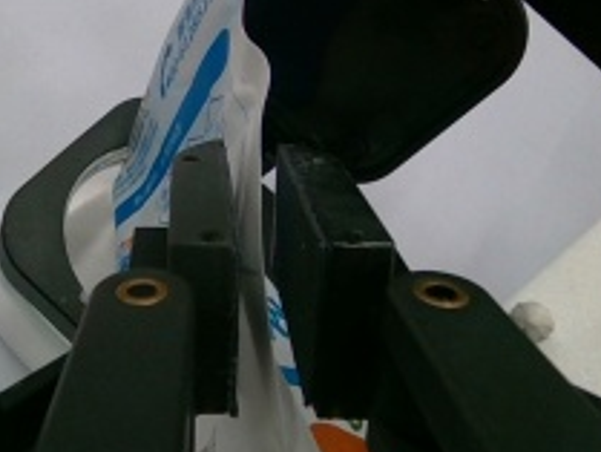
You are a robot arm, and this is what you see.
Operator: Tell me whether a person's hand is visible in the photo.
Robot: No, there is no hand in view.
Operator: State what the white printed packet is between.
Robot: The packet is between the two dark gripper jaws.
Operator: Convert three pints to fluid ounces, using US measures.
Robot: 48 fluid ounces
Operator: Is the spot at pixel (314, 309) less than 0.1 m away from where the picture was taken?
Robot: yep
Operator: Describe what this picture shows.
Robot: Two dark gripper jaws are on either side of a white packet with blue and orange printing, with a black lid-like object and a dark-rimmed opening behind them.
